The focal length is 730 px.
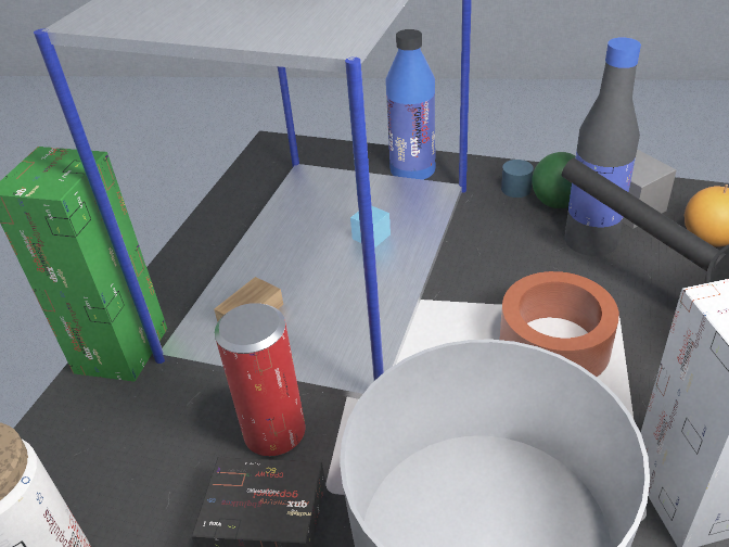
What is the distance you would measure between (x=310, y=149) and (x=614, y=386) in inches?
21.25

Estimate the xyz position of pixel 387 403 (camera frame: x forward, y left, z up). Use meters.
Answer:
(0.547, -0.018, -0.097)

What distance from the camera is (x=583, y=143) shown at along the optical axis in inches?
28.52

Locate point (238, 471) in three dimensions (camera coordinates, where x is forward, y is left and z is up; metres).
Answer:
(0.581, 0.099, -0.156)

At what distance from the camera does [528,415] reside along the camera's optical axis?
0.584 meters

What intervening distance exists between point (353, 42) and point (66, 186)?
0.860 ft

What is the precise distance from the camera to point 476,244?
82.2 cm

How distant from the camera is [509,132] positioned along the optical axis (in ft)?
8.763

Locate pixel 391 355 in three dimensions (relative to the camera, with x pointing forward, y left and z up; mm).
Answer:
(688, -25, -77)

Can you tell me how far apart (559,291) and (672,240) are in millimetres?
114

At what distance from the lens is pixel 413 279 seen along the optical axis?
76.9cm

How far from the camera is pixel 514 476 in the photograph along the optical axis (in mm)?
583

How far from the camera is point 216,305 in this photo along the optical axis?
2.492ft

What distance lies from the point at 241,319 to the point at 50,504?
0.175 meters

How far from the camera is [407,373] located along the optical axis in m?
0.546

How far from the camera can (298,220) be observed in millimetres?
863
